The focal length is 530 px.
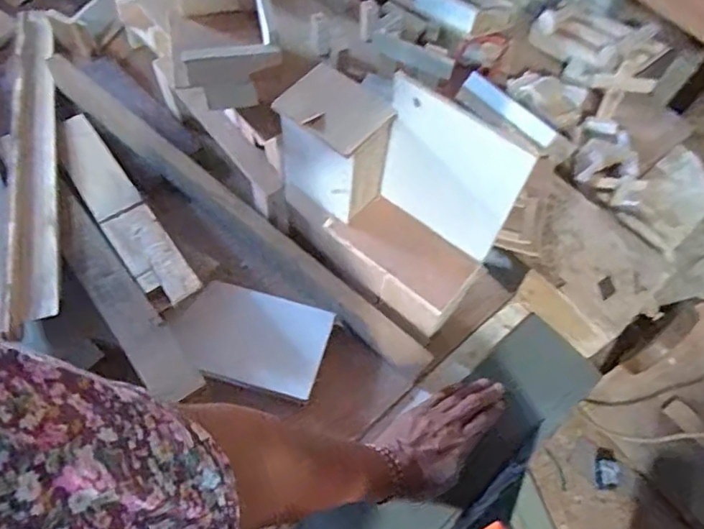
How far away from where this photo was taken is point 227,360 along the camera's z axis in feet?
1.661

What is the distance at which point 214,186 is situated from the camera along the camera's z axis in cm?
61.3

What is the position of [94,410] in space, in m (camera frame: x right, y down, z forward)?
(-0.098, 0.056, 0.204)

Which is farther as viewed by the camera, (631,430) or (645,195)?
(631,430)

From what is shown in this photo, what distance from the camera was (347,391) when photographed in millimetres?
546

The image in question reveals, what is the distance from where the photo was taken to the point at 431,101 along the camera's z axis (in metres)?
0.399

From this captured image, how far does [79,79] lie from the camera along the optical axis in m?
0.680

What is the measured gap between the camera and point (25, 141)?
60.7 cm

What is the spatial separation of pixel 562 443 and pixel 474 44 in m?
0.945

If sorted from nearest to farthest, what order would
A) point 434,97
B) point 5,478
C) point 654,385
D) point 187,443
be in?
1. point 5,478
2. point 187,443
3. point 434,97
4. point 654,385

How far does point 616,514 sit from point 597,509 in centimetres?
4.8

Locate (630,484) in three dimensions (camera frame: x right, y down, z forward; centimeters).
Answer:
(65.1, 51.3, 124.8)

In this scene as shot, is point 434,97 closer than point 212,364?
Yes

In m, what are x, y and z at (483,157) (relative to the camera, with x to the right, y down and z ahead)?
(0.100, -0.081, 0.405)

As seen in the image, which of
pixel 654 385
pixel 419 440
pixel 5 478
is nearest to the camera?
pixel 5 478

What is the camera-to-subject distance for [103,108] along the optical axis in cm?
68.1

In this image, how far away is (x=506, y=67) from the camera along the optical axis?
797 millimetres

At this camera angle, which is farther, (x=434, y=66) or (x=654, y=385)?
(x=654, y=385)

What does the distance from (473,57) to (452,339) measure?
1.413 ft

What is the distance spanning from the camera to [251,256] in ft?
1.970

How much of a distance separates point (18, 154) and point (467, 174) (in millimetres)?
489

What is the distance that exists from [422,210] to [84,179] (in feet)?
1.229

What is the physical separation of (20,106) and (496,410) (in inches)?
25.73
